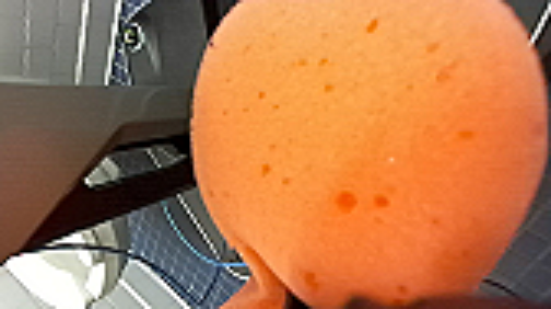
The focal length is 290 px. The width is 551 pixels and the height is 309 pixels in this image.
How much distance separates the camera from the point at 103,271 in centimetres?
59.3

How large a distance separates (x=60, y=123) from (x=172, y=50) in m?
0.413

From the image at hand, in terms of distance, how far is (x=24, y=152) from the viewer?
136 mm

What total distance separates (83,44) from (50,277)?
0.773m

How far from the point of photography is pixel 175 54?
20.33 inches

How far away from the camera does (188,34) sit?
1.631 feet

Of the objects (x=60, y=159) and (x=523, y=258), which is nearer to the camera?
(x=60, y=159)

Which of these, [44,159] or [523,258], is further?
[523,258]

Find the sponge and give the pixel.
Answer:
(362, 139)

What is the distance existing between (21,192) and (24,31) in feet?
3.496

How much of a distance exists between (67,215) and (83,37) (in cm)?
110.2

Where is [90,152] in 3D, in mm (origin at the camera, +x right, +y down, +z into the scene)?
(-99, -2, 160)

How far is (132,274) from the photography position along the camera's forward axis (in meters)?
1.192

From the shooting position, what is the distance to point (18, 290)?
1.007 m

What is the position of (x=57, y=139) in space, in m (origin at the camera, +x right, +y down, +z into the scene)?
(-0.109, -0.009, 0.147)

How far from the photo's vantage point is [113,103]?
0.598 feet

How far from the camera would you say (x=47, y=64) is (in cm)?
97.0

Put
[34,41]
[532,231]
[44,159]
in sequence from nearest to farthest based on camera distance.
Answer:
[44,159]
[532,231]
[34,41]
